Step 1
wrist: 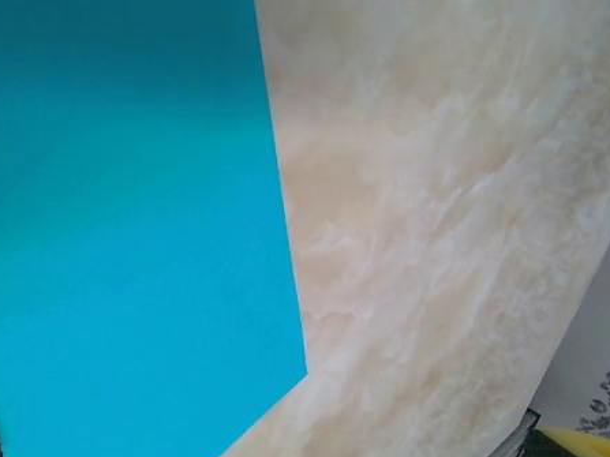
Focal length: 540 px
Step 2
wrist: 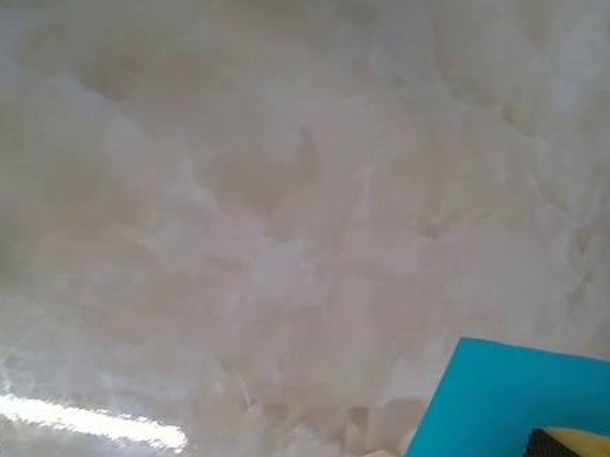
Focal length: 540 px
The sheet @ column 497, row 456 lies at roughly 25 centimetres from the camera.
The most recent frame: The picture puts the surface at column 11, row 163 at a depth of 11 centimetres.
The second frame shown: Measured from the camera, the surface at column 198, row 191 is 13 centimetres away.
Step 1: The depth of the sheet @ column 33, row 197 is 8 centimetres.
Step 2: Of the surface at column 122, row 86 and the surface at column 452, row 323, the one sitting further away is the surface at column 452, row 323.
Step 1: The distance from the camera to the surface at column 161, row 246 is 10 centimetres.
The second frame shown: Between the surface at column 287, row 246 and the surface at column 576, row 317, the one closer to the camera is the surface at column 287, row 246.
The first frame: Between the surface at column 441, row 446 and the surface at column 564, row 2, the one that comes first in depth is the surface at column 564, row 2.
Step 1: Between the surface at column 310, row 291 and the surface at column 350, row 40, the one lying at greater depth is the surface at column 310, row 291.
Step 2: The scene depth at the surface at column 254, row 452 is 17 centimetres.
